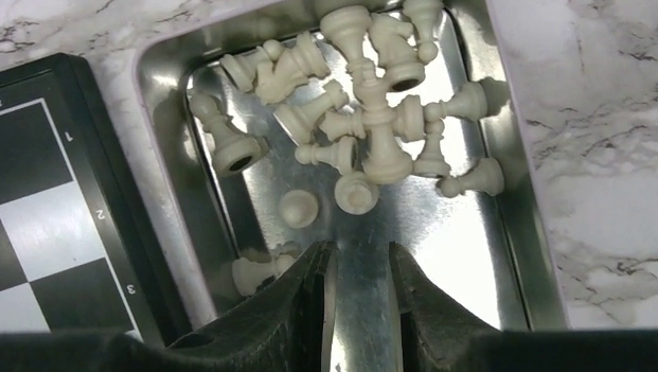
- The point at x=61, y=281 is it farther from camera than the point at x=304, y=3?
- yes
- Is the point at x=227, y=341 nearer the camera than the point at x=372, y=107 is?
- yes
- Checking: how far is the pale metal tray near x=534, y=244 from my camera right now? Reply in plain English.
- The camera is 17.0 centimetres from the pale metal tray near x=534, y=244.
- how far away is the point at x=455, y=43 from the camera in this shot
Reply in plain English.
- Maybe 18.5 centimetres.
